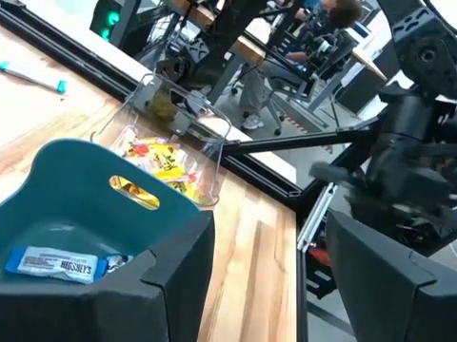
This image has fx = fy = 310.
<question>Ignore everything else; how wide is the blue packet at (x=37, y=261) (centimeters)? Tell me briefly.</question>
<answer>The real width of the blue packet at (x=37, y=261) is roughly 3.0cm.</answer>
